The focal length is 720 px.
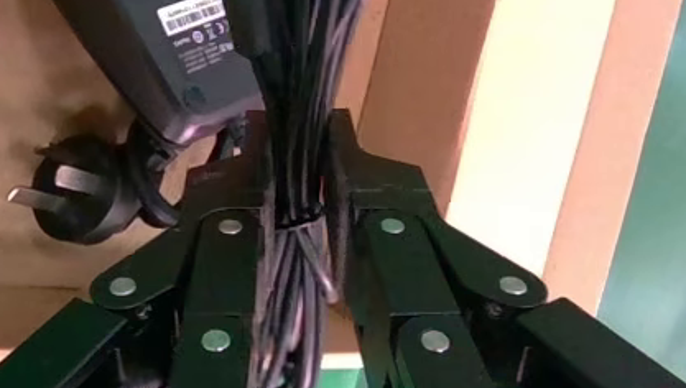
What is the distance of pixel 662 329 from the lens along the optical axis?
0.570 m

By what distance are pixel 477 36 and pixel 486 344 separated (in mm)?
212

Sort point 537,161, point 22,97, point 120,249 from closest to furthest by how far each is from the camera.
point 22,97, point 120,249, point 537,161

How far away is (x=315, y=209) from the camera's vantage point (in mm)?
143

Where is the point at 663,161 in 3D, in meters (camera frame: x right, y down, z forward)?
(0.215, -0.023, 0.513)

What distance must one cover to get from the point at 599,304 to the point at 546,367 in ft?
1.410

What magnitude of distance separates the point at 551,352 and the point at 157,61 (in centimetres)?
15.5

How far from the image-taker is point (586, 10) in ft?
1.329

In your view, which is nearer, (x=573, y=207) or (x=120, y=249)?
(x=120, y=249)

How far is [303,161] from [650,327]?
1.592ft

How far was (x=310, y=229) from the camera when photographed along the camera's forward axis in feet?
0.469

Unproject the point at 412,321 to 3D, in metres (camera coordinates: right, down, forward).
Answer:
(0.008, 0.016, 0.094)

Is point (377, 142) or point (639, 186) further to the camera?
point (639, 186)

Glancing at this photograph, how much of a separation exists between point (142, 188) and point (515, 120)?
0.225 metres

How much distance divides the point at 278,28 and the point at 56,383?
0.076 meters

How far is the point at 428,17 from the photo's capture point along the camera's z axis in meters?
0.309

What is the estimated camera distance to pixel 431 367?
8.7 centimetres

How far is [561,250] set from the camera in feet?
1.493

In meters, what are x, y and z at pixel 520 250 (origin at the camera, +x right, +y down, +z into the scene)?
(0.099, 0.031, 0.426)

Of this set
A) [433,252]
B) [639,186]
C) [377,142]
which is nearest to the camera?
[433,252]

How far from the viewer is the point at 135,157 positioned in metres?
0.231

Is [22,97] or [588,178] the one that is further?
[588,178]

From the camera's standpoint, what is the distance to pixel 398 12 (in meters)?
0.318
